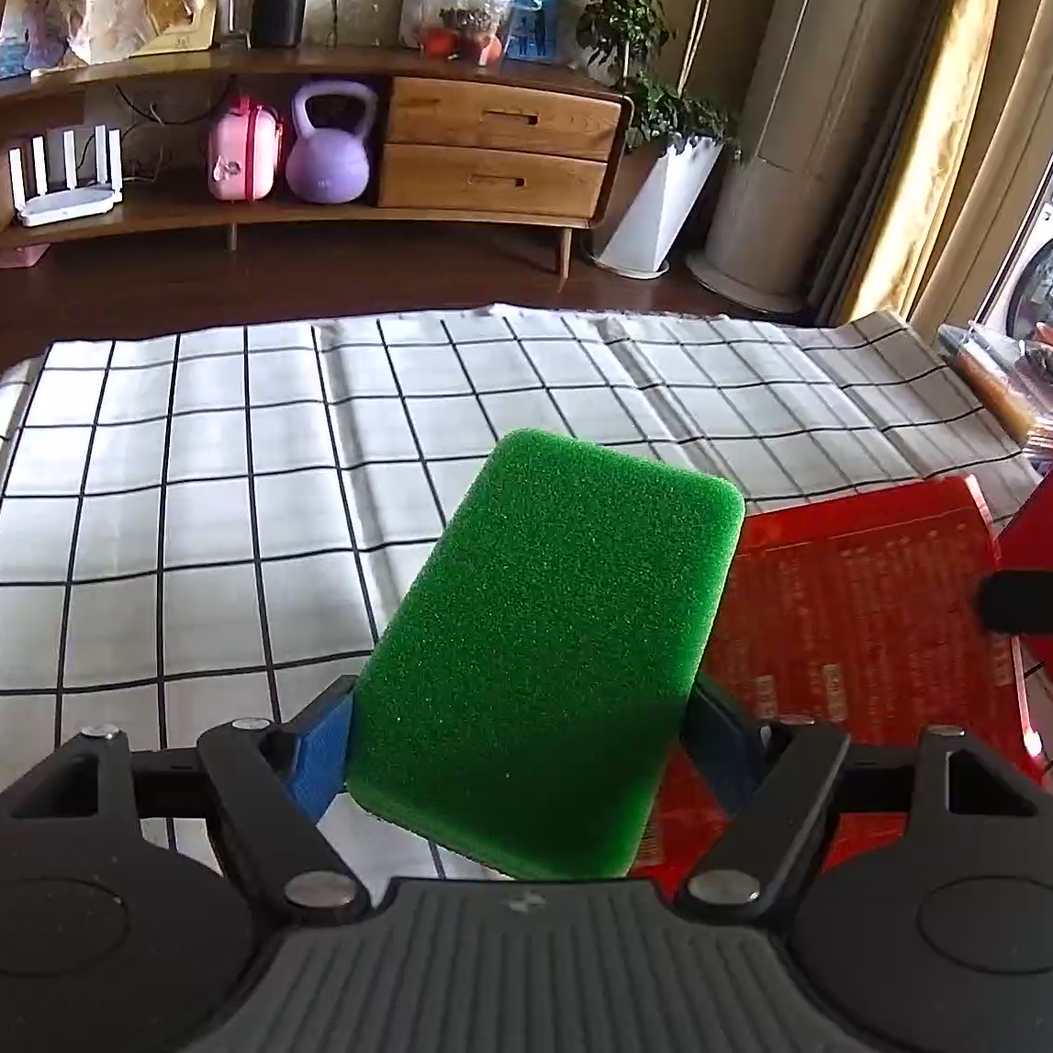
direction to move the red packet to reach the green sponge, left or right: left
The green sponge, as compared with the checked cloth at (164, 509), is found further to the right in the image.
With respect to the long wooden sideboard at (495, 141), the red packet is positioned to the right in the frame.
